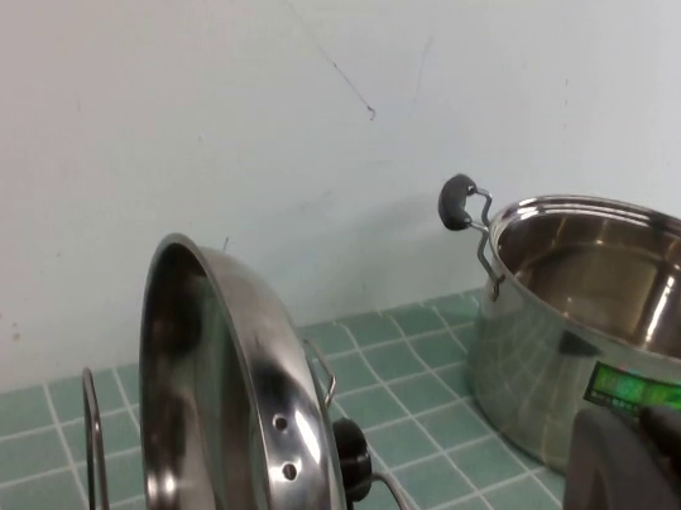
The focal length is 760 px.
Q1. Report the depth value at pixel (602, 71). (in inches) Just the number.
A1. 26

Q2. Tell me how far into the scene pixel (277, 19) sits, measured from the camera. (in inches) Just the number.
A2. 19

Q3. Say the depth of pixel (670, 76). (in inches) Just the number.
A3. 28

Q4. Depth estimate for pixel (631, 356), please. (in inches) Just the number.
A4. 19

